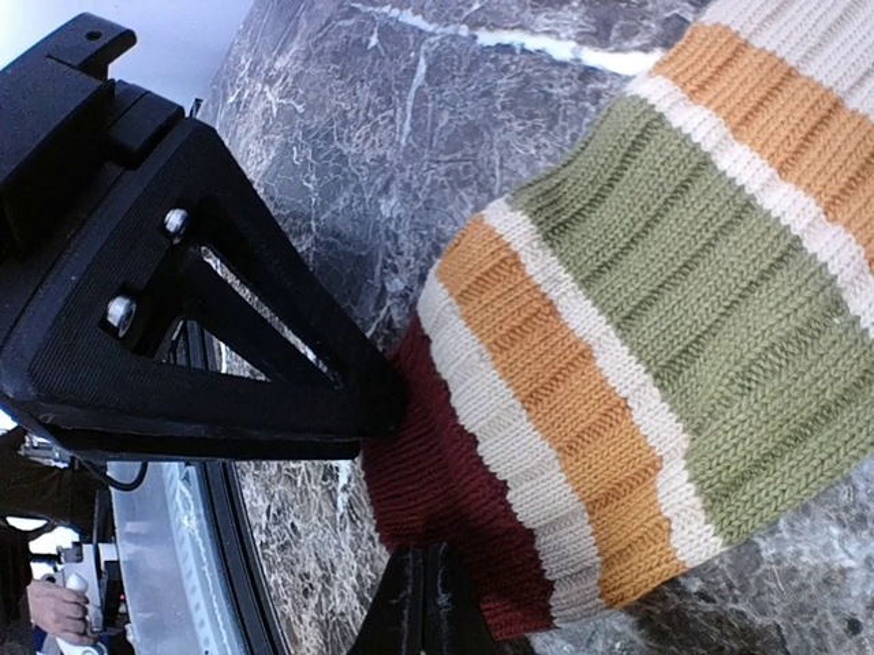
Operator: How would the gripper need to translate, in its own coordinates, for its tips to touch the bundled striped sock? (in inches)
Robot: 1.4 inches to the right, 2.0 inches up, 0.1 inches forward
